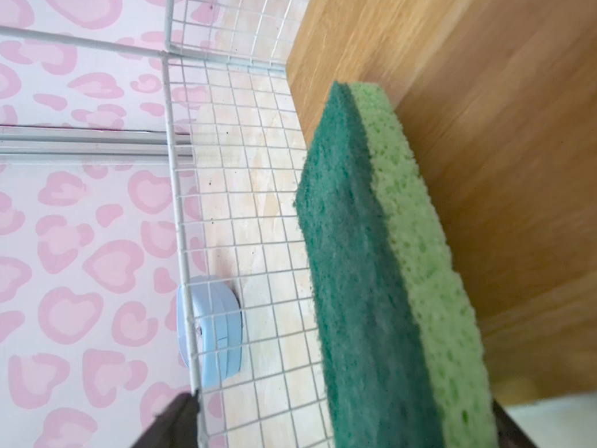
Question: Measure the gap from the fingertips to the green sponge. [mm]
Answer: 26

